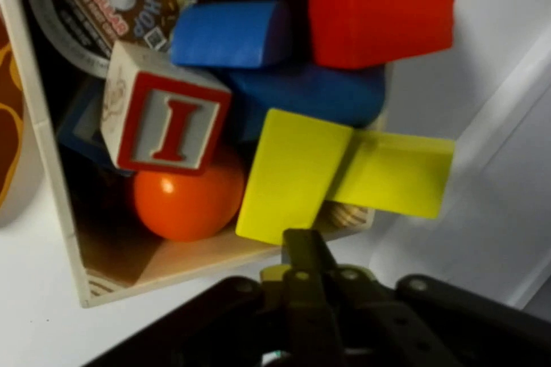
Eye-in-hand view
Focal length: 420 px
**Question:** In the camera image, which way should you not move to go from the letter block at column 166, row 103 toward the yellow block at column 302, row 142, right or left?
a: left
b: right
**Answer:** a: left

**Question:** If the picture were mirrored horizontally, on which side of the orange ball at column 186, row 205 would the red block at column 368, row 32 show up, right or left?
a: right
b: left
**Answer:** b: left

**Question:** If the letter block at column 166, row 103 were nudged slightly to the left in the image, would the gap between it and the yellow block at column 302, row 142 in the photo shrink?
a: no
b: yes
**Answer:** a: no

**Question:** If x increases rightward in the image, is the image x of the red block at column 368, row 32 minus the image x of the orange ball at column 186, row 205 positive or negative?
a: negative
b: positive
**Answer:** b: positive

